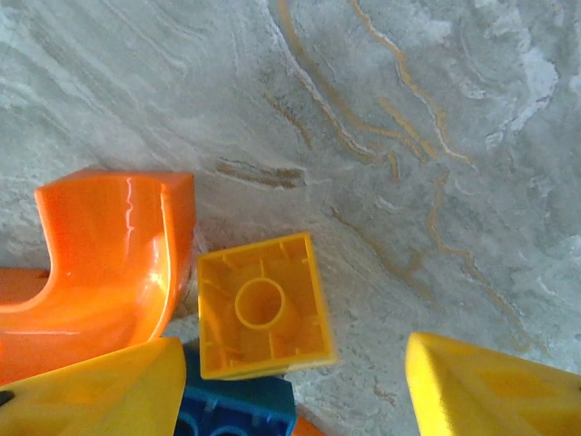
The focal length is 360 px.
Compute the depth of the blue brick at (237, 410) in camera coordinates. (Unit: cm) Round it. It's about 11 cm away.
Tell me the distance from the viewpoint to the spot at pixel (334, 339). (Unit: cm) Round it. Looks like 12 cm.
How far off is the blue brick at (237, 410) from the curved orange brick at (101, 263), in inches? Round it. Approximately 2 in.
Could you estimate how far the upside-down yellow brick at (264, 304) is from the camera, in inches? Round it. The camera is 4 in from the upside-down yellow brick at (264, 304).
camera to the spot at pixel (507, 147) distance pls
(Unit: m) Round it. 0.09 m, roughly.
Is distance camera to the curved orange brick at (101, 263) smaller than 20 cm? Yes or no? Yes.
